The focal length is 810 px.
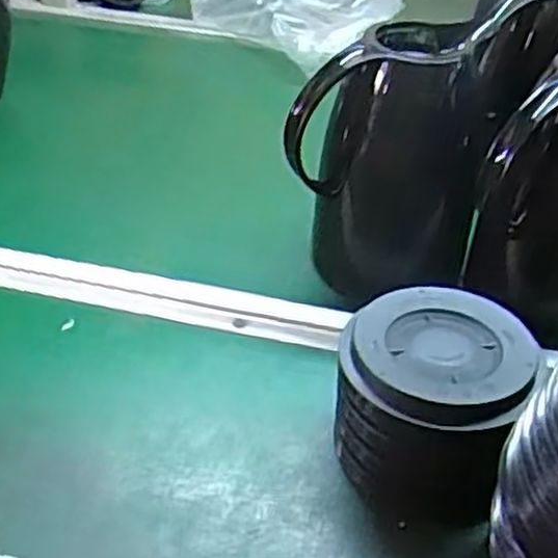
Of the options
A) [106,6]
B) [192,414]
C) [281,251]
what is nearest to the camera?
[192,414]

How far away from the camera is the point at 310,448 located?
53.0cm

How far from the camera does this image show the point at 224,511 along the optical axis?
0.492m

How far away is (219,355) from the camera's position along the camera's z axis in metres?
0.598

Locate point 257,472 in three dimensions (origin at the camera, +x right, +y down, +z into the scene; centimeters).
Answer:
(-1.4, 12.2, 51.4)

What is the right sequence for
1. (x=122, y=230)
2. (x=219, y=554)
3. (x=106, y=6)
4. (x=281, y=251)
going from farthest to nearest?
(x=106, y=6), (x=122, y=230), (x=281, y=251), (x=219, y=554)

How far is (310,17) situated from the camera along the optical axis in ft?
3.358

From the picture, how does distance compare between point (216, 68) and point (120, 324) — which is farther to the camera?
point (216, 68)

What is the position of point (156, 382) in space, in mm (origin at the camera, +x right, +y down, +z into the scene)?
(-88, 74, 578)

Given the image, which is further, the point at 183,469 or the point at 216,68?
the point at 216,68

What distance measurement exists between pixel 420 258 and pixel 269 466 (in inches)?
9.80

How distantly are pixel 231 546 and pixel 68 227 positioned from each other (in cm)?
65.5

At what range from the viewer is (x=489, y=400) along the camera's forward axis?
455mm

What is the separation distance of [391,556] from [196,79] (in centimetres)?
60.7

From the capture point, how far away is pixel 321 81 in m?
0.563

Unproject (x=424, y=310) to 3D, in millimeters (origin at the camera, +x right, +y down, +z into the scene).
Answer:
(93, 20, 520)

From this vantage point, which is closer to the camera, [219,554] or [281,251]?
[219,554]

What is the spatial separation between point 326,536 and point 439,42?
367 millimetres

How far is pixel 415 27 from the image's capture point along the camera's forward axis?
2.012 feet

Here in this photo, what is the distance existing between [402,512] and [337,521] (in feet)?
0.133

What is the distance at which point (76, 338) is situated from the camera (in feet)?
1.970

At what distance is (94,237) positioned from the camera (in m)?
1.031

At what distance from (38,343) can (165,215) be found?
408 millimetres
